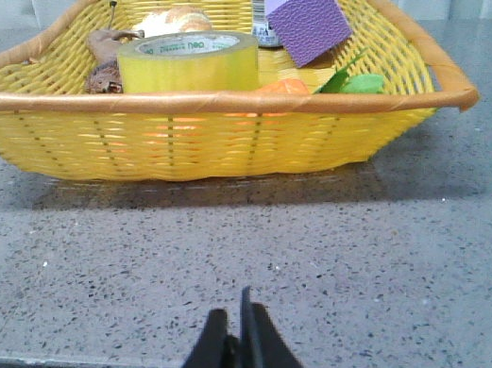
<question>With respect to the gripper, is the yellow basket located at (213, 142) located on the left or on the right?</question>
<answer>Left.</answer>
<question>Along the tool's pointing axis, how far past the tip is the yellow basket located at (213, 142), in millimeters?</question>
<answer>164 millimeters.</answer>
